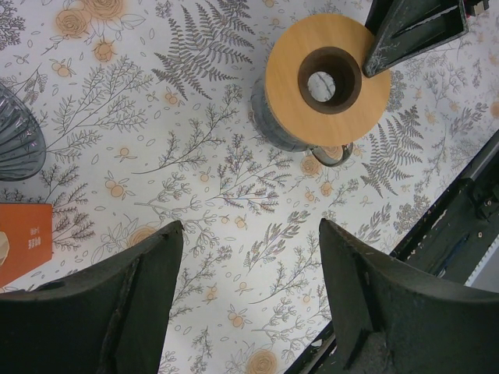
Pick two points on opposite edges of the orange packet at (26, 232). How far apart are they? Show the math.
True size ≈ 5.3 cm
Opposite edges: (26, 203), (26, 273)
Apparent size = 273 - 203 = 70 px
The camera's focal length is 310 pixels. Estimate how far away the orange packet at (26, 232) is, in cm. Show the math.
Depth = focal length × true size / apparent size = 310 × 5.3 / 70 = 23.5 cm
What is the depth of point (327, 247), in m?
0.131
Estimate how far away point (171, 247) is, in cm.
13.0
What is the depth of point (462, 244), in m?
0.486
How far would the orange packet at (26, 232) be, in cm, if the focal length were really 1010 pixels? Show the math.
Depth = focal length × true size / apparent size = 1010 × 5.3 / 70 = 76.5 cm
